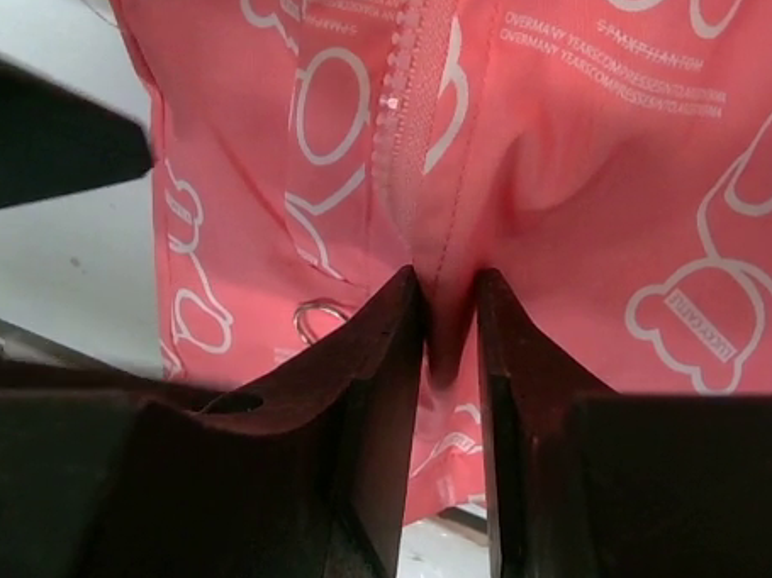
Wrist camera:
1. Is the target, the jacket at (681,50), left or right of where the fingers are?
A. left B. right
B
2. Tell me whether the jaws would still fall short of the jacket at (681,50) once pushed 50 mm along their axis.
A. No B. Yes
A
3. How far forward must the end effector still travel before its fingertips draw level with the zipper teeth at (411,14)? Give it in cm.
1.8 cm
